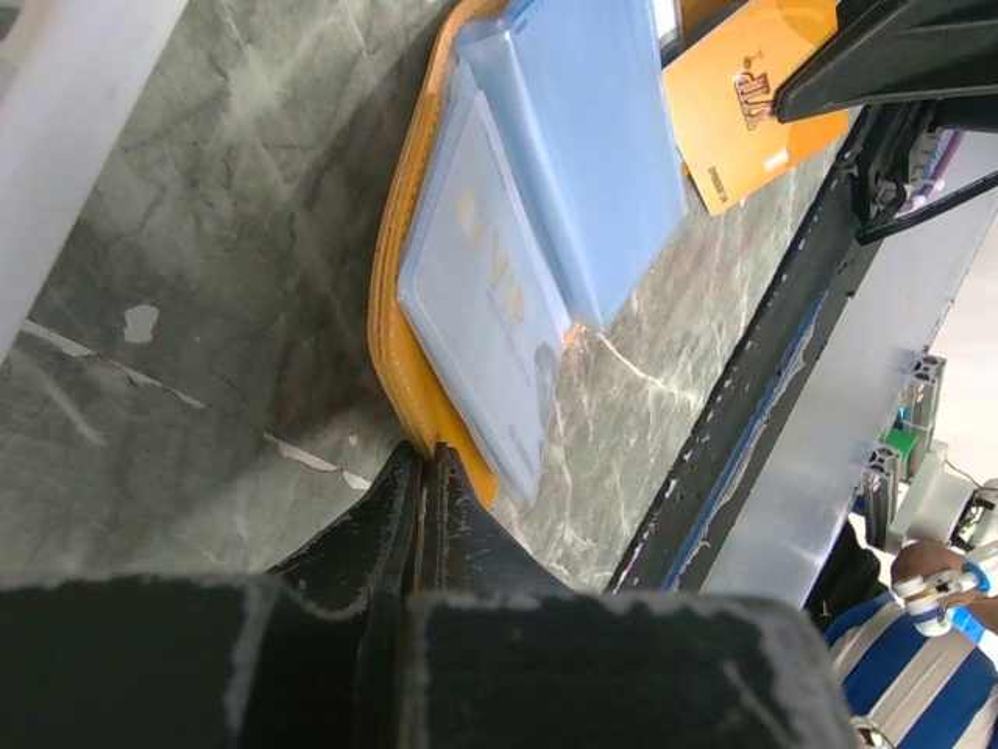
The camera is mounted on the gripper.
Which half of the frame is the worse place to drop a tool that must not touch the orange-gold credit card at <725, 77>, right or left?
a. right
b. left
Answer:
a
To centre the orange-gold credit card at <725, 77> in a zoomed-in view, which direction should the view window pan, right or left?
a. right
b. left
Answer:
a
